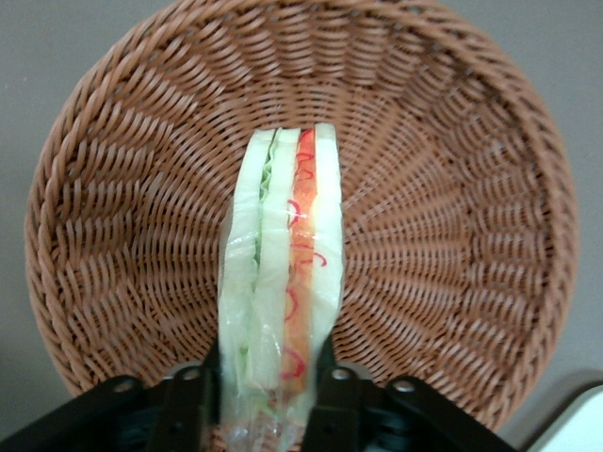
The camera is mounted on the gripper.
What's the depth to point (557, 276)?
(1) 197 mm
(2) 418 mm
1
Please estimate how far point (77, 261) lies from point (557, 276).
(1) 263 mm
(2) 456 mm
1
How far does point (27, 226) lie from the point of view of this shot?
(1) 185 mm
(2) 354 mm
1
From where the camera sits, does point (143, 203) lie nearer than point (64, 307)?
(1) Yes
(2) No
2
